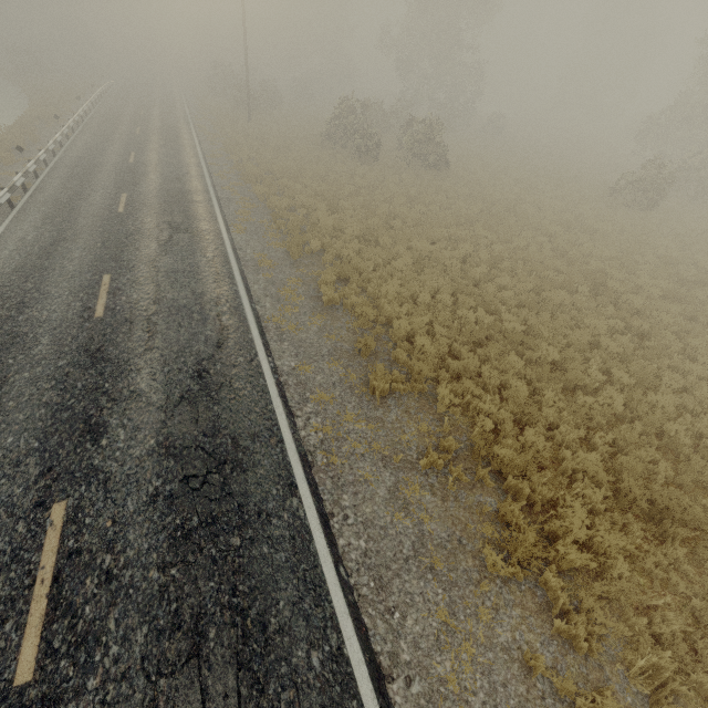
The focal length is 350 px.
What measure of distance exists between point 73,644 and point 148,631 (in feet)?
2.74

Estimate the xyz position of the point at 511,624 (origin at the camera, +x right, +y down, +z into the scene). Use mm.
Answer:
(2263, 3883, 5082)

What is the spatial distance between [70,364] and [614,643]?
1098 cm

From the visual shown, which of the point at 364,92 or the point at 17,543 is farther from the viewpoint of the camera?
the point at 364,92

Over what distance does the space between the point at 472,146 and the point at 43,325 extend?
111ft

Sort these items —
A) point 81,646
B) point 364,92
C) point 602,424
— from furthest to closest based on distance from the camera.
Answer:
1. point 364,92
2. point 602,424
3. point 81,646

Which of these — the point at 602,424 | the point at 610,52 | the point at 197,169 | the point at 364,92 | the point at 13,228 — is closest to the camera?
the point at 602,424

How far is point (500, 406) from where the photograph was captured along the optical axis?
8219 millimetres

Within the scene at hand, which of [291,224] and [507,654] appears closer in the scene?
[507,654]

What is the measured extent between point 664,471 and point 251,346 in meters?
9.65

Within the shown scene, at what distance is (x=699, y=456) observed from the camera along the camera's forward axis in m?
7.09

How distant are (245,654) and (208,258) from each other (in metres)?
10.9

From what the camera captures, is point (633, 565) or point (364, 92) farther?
point (364, 92)

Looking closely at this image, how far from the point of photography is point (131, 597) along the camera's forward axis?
4695mm

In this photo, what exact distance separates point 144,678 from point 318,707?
2.05 meters

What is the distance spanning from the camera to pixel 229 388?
25.2 feet

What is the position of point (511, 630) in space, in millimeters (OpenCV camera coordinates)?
(2240, 3923, 5031)

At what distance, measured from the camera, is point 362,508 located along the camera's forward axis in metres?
6.17

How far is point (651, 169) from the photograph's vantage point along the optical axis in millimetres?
19984
